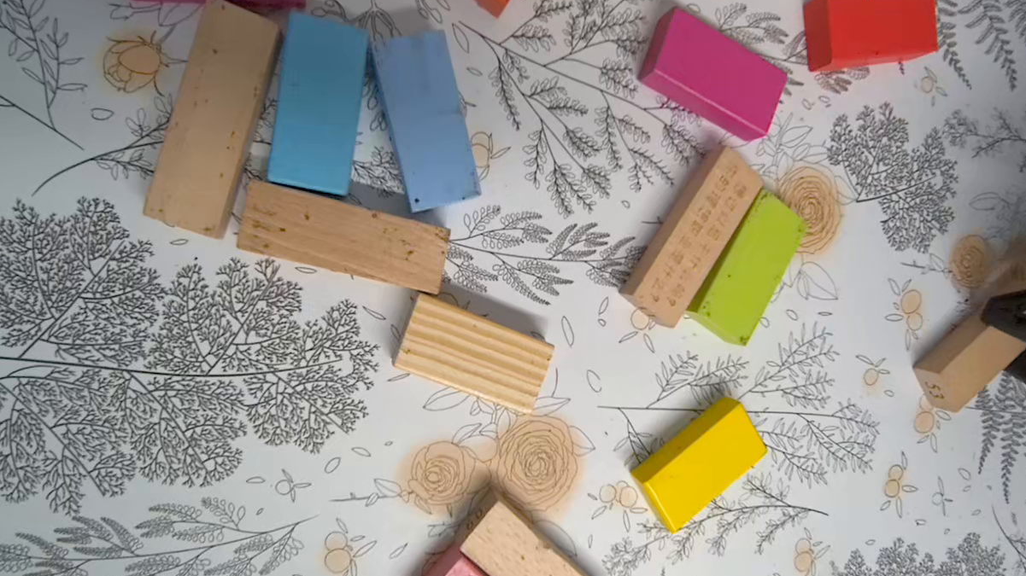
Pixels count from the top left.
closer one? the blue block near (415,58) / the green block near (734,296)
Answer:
blue block
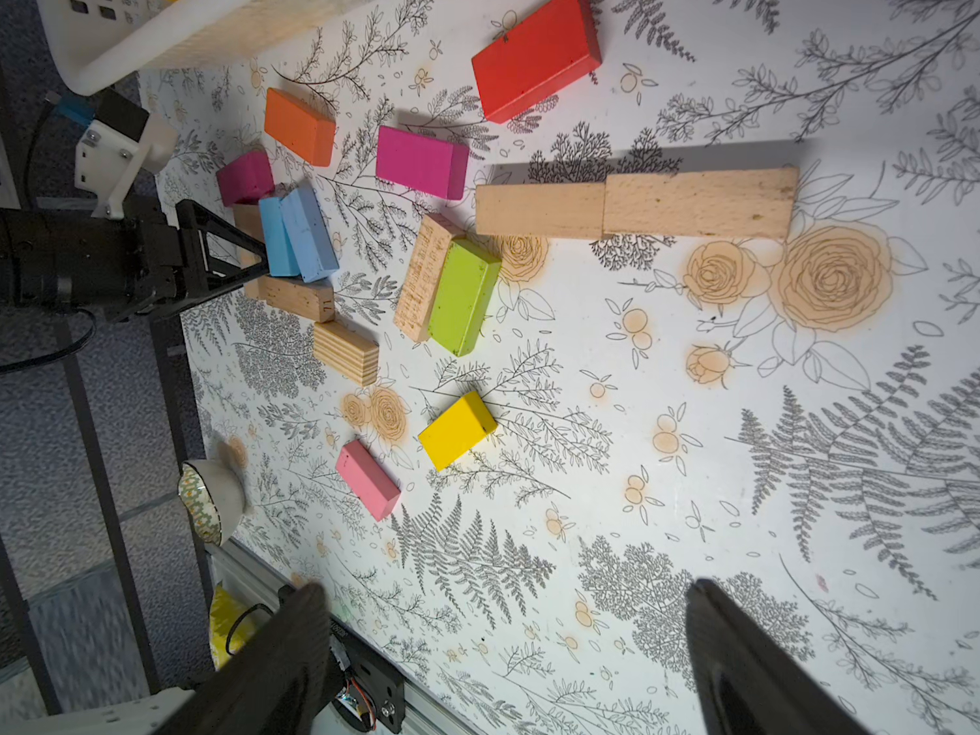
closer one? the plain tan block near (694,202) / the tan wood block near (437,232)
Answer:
plain tan block
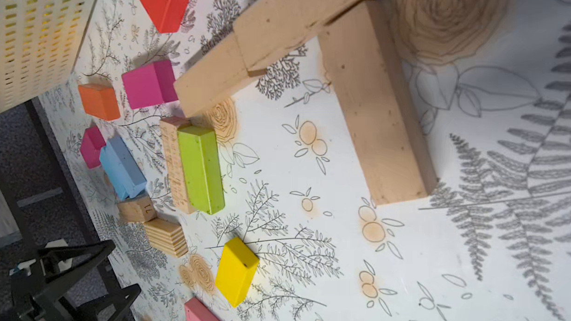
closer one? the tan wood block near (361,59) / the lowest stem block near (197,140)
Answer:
tan wood block
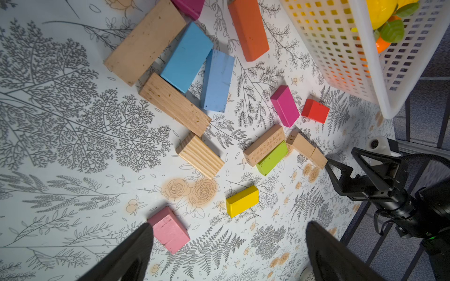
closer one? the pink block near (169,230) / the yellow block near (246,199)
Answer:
pink block
